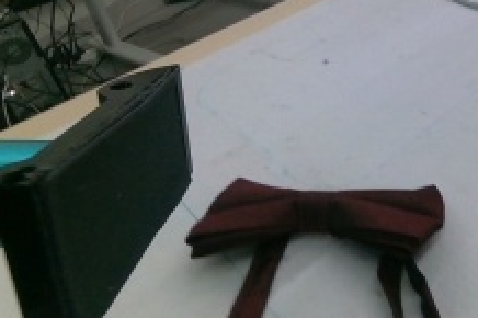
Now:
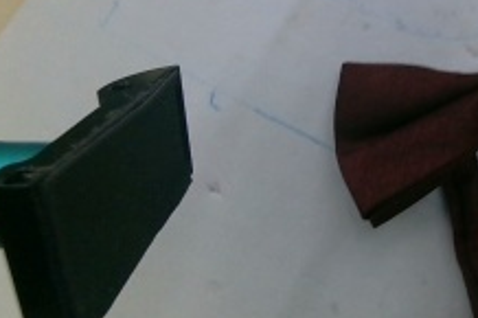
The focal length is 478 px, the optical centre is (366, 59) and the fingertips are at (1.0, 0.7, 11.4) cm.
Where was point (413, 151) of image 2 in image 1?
[237, 219]
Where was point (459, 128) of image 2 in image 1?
[268, 212]
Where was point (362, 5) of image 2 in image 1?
[271, 157]
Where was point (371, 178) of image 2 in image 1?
[206, 228]
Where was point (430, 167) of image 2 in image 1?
[240, 228]
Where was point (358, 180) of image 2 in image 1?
[199, 227]
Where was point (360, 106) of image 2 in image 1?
[229, 196]
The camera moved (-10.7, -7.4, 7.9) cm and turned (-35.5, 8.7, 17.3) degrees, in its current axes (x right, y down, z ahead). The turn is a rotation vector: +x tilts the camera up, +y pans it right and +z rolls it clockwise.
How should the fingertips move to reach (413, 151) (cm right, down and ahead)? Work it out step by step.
Same point in image 1: (237, 219)
Lens distortion: small
Without the rotation = (237, 219) rotated by (35.5, -8.7, -17.3) degrees = (170, -39)
Shift in x = 170 - 413 = -243 px
Pixels from centre = 170 - 366 = -196 px
Depth = (focal length · move right - pixels from centre · move ahead) / shift = (478 · (-10.7) - (-196) · 7.9) / (-243) = (-5114.6 - (-1548.4)) / (-243) = -3566.2 / (-243) = 14.7 cm
Right of the camera = (x - centre x) · depth / focal length = (413 - 366) · 14.7 / 478 = 1.4 cm
Down from the camera = (y - centre y) · depth / focal length = (151 - 59) · 14.7 / 478 = 2.8 cm
From the fingertips = (right, down, depth) - fingertips = (1.4, 2.8, 14.7) - (1.0, 0.7, 11.4) = (0.4, 2.1, 3.3) cm
Between the fingers? no
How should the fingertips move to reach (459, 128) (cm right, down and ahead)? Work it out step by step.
Same point in image 1: (268, 212)
Lens distortion: small
Without the rotation = (268, 212) rotated by (35.5, -8.7, -17.3) degrees = (197, -55)
Shift in x = 197 - 459 = -262 px
Pixels from centre = 197 - 366 = -169 px
Depth = (focal length · move right - pixels from centre · move ahead) / shift = (478 · (-10.7) - (-169) · 7.9) / (-262) = (-5114.6 - (-1335.1)) / (-262) = -3779.5 / (-262) = 14.4 cm
Right of the camera = (x - centre x) · depth / focal length = (459 - 366) · 14.4 / 478 = 2.8 cm
Down from the camera = (y - centre y) · depth / focal length = (128 - 59) · 14.4 / 478 = 2.1 cm
From the fingertips = (right, down, depth) - fingertips = (2.8, 2.1, 14.4) - (1.0, 0.7, 11.4) = (1.8, 1.4, 3.0) cm
Between the fingers? no
